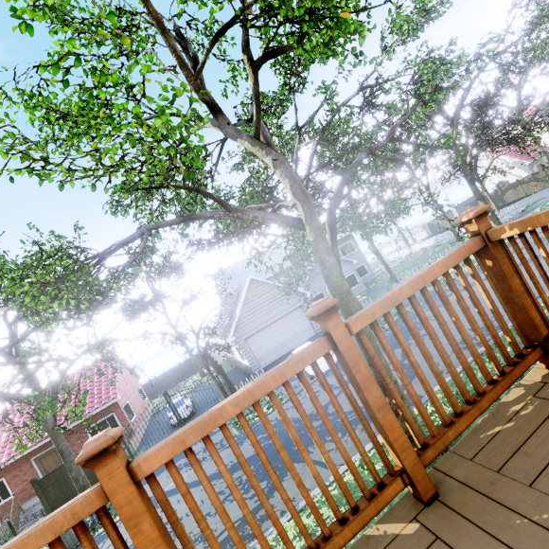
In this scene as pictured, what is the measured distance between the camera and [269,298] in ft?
72.1

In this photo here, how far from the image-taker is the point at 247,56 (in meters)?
6.71

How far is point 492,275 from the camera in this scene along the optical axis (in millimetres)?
1848

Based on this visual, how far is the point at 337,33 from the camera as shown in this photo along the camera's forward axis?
6097mm

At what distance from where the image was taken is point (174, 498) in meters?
11.5

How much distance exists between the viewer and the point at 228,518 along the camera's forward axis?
121 centimetres

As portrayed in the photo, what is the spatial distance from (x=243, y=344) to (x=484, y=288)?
1991cm

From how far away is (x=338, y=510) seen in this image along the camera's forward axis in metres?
1.33

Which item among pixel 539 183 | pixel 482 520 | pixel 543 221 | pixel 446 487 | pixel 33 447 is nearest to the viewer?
pixel 482 520

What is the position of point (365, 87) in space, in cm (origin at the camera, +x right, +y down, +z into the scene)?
(467, -949, 1581)

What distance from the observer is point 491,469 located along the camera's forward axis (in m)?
1.43

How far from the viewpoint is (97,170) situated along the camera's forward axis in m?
5.90

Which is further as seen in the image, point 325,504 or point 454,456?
point 325,504

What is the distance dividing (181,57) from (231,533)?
8.98 m

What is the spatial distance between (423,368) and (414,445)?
4741 mm

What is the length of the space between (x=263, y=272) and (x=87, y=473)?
20.7 m

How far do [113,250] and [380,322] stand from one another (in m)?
15.6

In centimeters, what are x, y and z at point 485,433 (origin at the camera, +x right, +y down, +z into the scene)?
(117, 89, 165)

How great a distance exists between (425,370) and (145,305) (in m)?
16.7

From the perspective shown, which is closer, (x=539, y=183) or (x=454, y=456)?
(x=454, y=456)

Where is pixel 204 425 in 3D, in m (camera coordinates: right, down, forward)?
(-0.29, 0.63, 1.24)

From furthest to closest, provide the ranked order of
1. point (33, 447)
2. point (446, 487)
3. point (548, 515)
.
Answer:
point (33, 447) → point (446, 487) → point (548, 515)

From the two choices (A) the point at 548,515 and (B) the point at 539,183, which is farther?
(B) the point at 539,183
